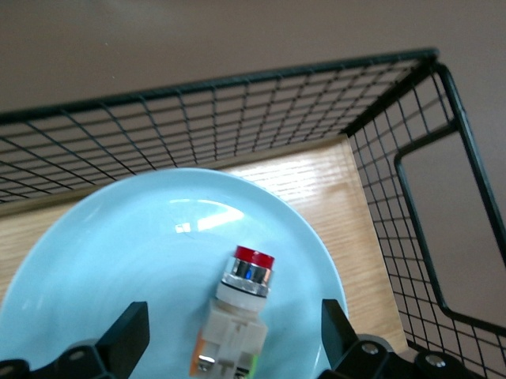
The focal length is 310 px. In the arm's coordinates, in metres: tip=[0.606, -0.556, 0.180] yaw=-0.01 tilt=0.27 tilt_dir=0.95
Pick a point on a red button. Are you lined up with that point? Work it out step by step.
Red button: pixel (235, 323)
Going straight down, the gripper lands at: (232, 299)
Gap right in the picture ≈ 0.000 m
Gap up in the picture ≈ -0.012 m
Picture right, in the arm's axes = (cos(yaw), sin(yaw)) = (cos(-0.01), sin(-0.01)) = (1.000, -0.010)
Picture up, in the arm's axes = (-sin(yaw), cos(yaw)) = (0.010, 1.000)
Move = gap right × picture right + gap up × picture up = 0.000 × (1.000, -0.010) + (-0.012) × (0.010, 1.000) = (0.000, -0.012) m
Goal = tip + move = (0.606, -0.556) + (0.000, -0.012) = (0.606, -0.568) m
Length of the move = √(0.000² + (-0.012)²) = 0.012 m
Lined up (within 0.02 m)? 0.012 < 0.02, so yes
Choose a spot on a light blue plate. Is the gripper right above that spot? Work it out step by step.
Light blue plate: pixel (102, 260)
Going straight down, the gripper lands at: (232, 299)
Gap right in the picture ≈ -0.082 m
Gap up in the picture ≈ 0.025 m
Picture right, in the arm's axes = (cos(yaw), sin(yaw)) = (cos(-0.01), sin(-0.01)) = (1.000, -0.010)
Picture up, in the arm's axes = (-sin(yaw), cos(yaw)) = (0.010, 1.000)
Move = gap right × picture right + gap up × picture up = -0.082 × (1.000, -0.010) + 0.025 × (0.010, 1.000) = (-0.082, 0.026) m
Goal = tip + move = (0.606, -0.556) + (-0.082, 0.026) = (0.524, -0.530) m
Length of the move = √((-0.082)² + 0.026²) = 0.086 m
Lined up (within 0.02 m)? 0.086 ≥ 0.02, so no
